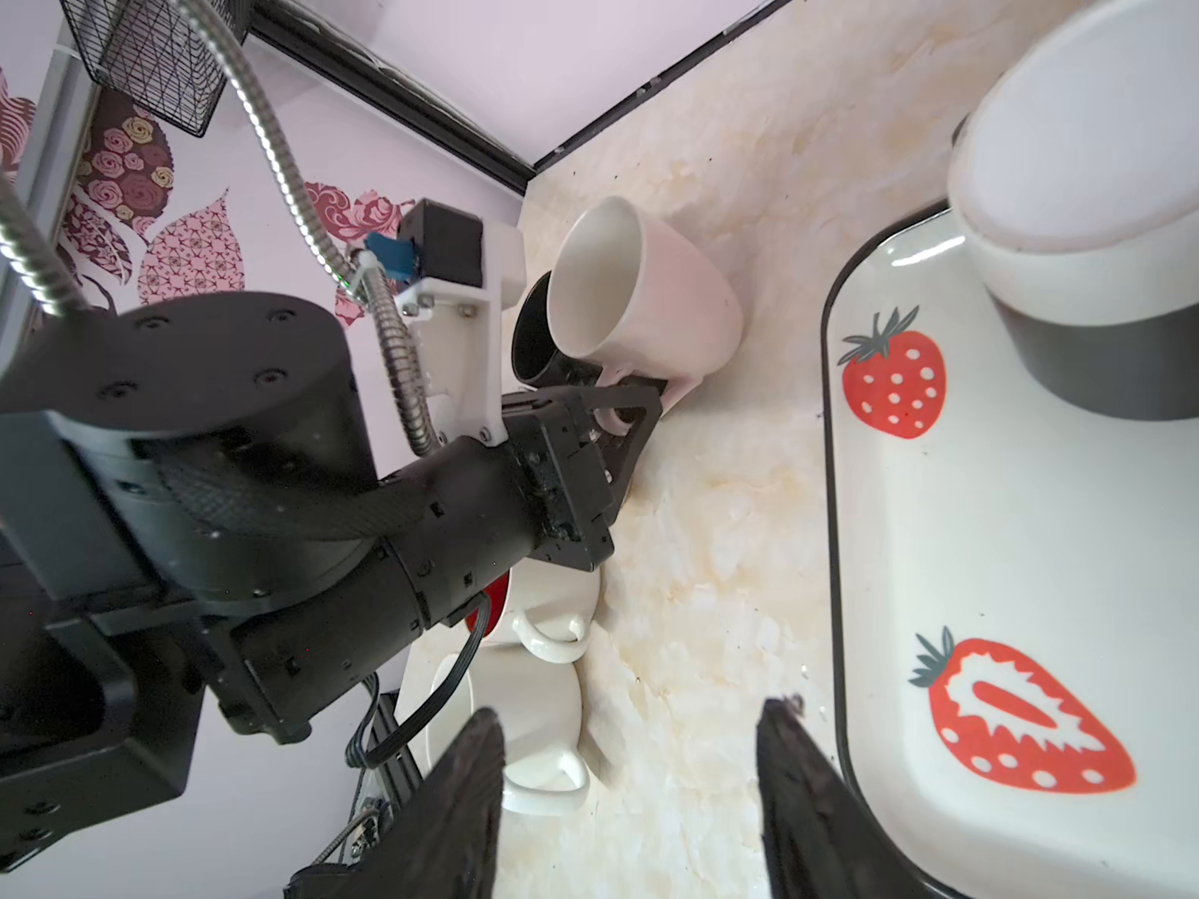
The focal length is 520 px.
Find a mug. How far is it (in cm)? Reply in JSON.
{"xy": [643, 311], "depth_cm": 26.9}
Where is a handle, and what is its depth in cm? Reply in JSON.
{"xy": [532, 802], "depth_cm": 31.4}
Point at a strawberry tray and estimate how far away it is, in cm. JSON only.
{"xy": [1108, 591], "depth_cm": 17.9}
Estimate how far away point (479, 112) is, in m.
0.685
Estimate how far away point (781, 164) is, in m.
0.350
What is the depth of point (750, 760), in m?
0.272
